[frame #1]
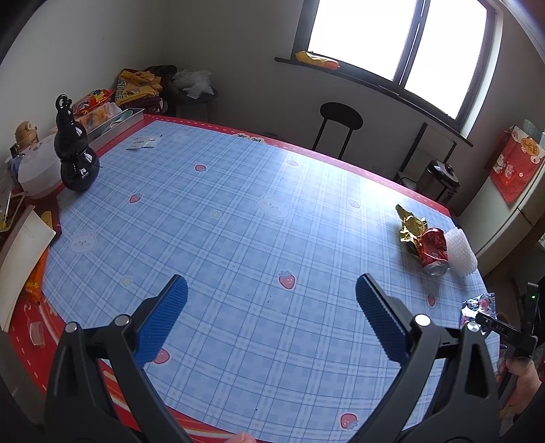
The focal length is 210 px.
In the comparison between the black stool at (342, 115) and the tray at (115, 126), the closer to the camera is the tray.
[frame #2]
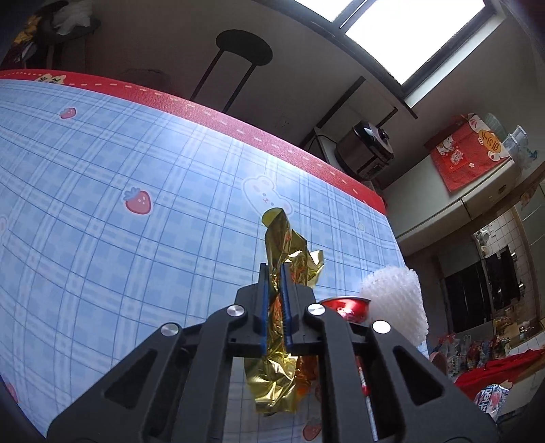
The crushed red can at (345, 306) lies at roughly 14.8cm from the camera.
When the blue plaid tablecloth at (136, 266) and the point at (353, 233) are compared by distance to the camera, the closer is the blue plaid tablecloth at (136, 266).
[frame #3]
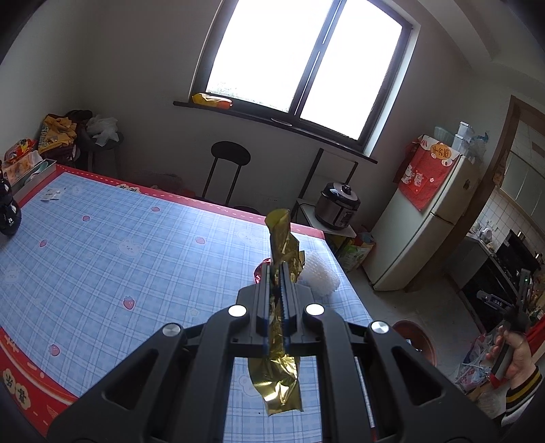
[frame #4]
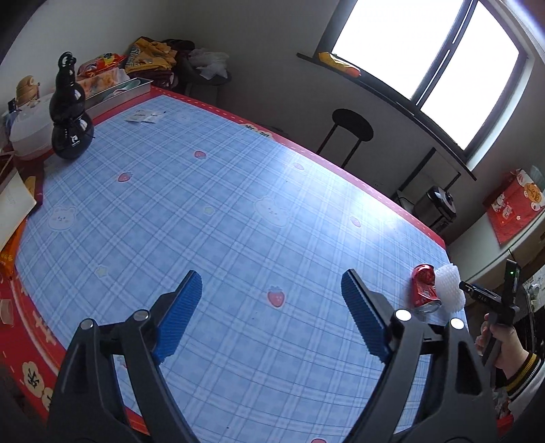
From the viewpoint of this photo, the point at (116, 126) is 37.2cm away.
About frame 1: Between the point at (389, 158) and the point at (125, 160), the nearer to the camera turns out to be the point at (125, 160).
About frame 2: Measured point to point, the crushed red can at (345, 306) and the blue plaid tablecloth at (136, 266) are 16.5cm apart.
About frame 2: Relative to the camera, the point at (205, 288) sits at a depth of 15.5cm.
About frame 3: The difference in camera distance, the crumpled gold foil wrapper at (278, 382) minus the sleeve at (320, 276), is -39.6cm.
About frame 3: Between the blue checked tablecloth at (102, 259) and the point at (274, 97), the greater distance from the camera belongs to the point at (274, 97).
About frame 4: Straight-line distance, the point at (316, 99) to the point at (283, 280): 113.5cm.
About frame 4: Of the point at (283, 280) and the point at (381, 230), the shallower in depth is the point at (283, 280).
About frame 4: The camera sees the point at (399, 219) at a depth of 50.5cm.
